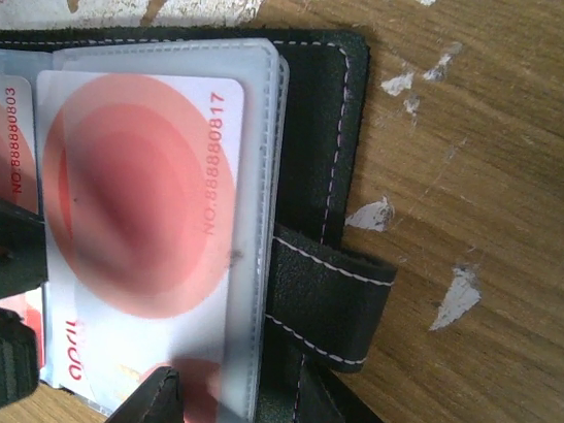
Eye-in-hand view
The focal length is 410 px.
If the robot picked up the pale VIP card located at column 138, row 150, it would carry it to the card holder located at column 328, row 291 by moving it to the right in the frame.
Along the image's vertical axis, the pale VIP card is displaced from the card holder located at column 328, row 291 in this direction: up.
